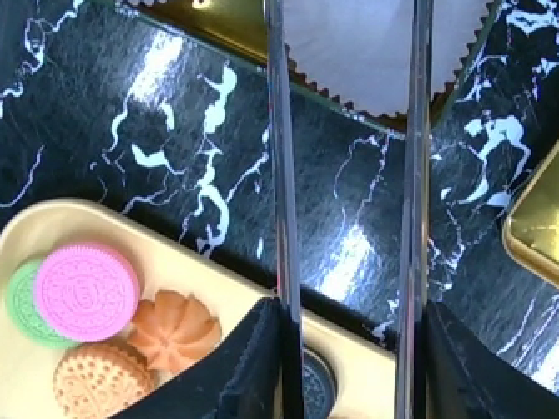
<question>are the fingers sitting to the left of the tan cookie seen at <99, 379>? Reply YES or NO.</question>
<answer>NO</answer>
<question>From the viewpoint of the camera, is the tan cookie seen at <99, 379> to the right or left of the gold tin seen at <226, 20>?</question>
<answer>left</answer>
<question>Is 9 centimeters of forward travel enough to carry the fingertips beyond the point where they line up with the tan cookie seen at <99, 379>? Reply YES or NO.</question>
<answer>YES</answer>
